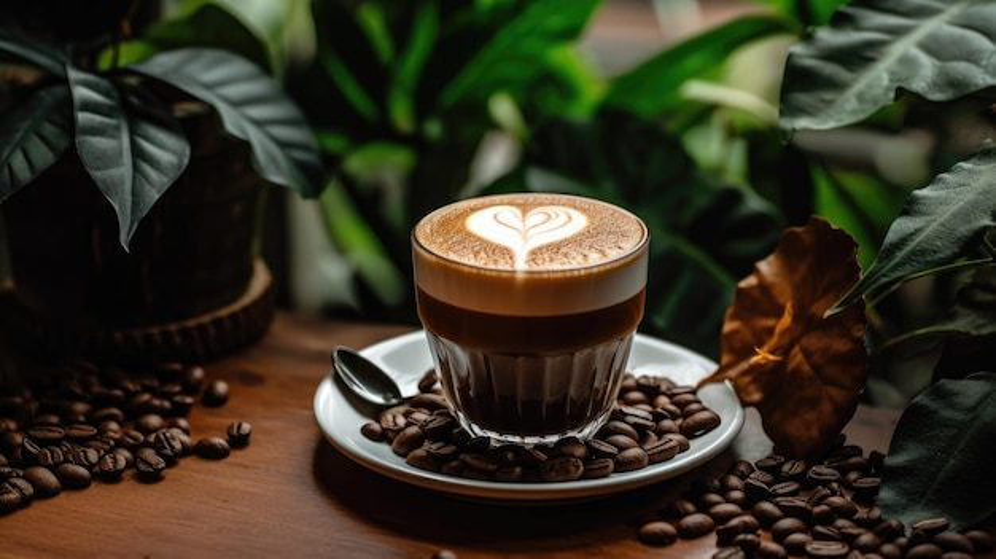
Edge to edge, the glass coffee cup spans 8.8 centimeters.
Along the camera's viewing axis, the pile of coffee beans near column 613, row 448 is 66.3 centimeters out.
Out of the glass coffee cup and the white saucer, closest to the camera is the glass coffee cup.
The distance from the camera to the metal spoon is 71.8 centimeters.
